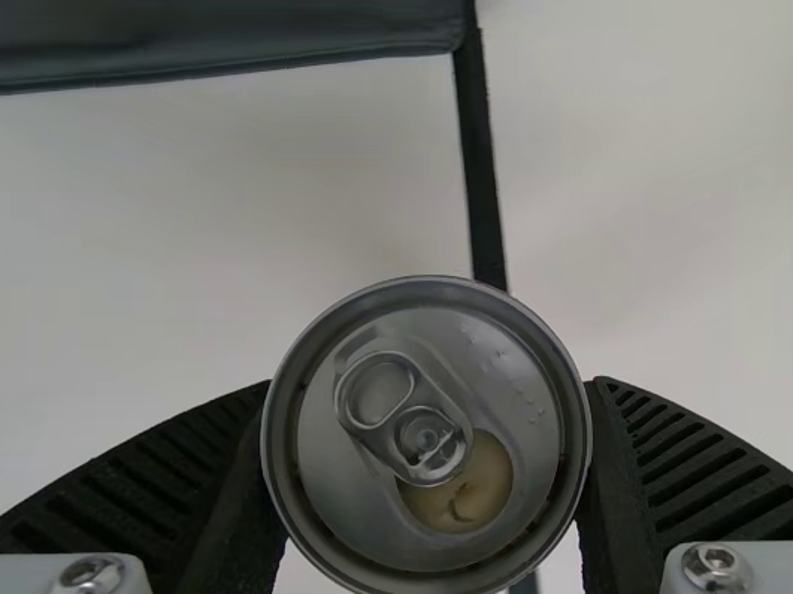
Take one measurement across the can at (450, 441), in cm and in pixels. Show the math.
Actual span ≈ 5.4 cm
Edge pixels: (262, 441), (590, 441)
Span in the image = 590 - 262 = 328 px
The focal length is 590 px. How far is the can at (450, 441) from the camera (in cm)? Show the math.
Distance from the camera = focal length · actual span / span in the image = 590 · 5.4 / 328 = 9.7 cm
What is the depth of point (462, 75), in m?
0.34
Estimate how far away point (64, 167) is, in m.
0.33
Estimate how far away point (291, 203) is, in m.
0.33
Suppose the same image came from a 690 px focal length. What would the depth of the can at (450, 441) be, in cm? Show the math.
Distance from the camera = focal length · actual span / span in the image = 690 · 5.4 / 328 = 11.4 cm
